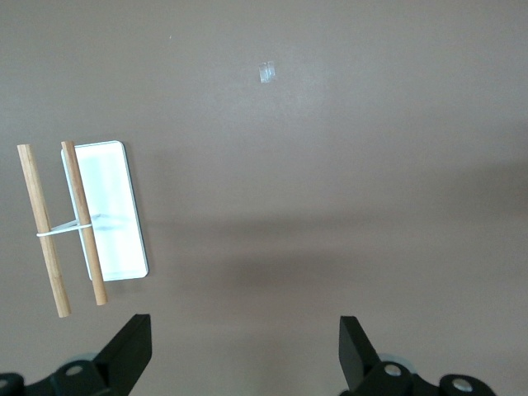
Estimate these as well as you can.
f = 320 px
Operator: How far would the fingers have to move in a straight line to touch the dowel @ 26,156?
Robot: Approximately 40.3 centimetres
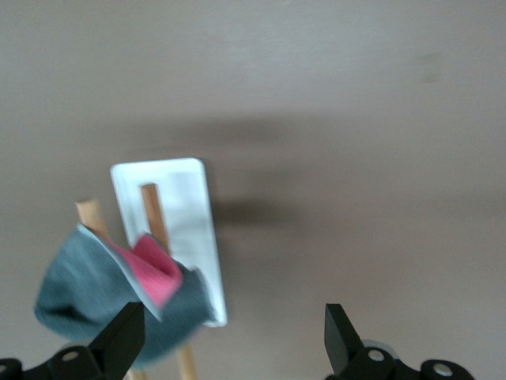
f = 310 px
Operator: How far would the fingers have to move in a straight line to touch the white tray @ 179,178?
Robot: Approximately 22.7 centimetres
